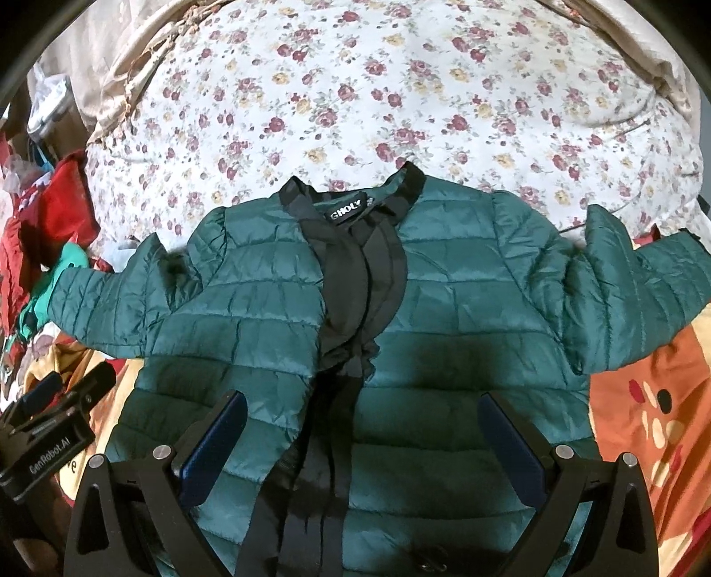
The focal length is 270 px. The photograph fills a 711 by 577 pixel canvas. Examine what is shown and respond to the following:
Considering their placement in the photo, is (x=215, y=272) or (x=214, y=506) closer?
(x=214, y=506)

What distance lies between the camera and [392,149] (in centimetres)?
30.8

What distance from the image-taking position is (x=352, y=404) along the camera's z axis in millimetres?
192

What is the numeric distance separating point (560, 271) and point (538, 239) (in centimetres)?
4.5

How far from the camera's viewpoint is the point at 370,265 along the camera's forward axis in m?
0.262

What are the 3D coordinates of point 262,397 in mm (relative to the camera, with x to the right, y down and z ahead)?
(-77, 67, 205)

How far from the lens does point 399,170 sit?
0.998ft

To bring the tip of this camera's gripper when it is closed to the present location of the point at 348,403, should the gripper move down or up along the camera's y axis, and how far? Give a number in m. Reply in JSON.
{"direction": "down", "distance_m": 0.028}

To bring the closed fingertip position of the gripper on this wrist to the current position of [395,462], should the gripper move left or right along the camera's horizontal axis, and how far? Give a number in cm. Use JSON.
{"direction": "right", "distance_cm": 2.3}

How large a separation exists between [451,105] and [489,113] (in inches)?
2.26

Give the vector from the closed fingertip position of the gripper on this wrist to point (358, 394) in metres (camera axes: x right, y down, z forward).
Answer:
(-0.001, 0.023, 0.069)

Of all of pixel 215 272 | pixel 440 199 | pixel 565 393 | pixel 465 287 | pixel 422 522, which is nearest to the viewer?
pixel 422 522

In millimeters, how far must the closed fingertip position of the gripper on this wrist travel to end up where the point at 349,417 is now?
67

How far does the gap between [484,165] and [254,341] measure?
348 millimetres

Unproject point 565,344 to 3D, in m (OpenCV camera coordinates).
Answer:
(0.173, 0.025, 0.181)

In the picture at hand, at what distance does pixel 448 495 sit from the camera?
0.138 meters

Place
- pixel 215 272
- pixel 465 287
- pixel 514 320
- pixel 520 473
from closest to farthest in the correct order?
pixel 520 473, pixel 514 320, pixel 465 287, pixel 215 272

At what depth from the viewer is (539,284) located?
0.206 metres

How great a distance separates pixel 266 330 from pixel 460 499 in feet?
0.702

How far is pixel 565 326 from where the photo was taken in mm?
180

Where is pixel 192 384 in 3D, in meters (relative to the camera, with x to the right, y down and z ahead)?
(-0.152, 0.065, 0.214)

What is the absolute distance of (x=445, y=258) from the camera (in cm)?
25.7

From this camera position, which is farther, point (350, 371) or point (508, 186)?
point (508, 186)

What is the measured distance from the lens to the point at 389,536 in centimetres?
12.5

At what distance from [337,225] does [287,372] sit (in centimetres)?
16.5

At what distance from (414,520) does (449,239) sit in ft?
0.829
